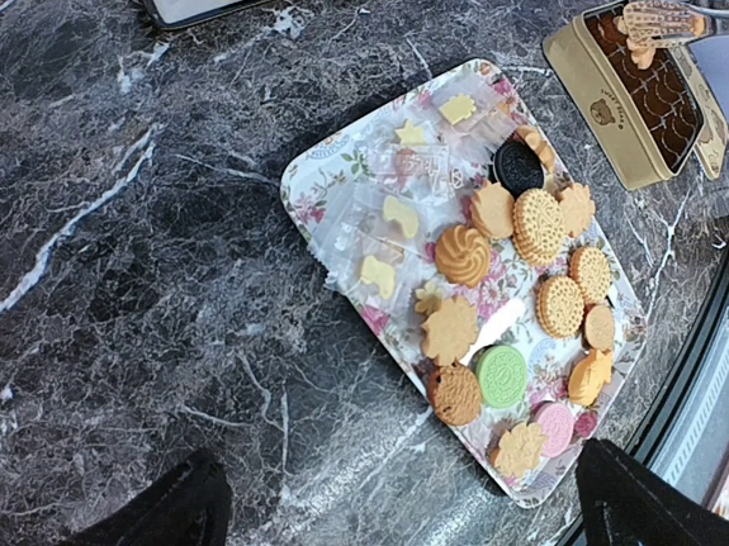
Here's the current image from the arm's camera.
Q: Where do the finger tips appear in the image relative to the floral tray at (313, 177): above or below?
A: The finger tips appear below the floral tray at (313, 177) in the image.
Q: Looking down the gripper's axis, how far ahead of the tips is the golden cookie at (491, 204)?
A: Still 0.211m.
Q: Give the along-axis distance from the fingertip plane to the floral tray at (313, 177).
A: About 0.185m.
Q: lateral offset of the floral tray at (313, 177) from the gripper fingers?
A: My estimate is 0.052m left.
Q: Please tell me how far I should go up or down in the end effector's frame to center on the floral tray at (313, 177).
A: A correction of 0.020m up.
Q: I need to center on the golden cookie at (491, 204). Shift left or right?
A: For the golden cookie at (491, 204), it's right.
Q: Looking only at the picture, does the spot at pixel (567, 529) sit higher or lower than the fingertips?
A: In the picture, the spot at pixel (567, 529) appears lower than the fingertips.
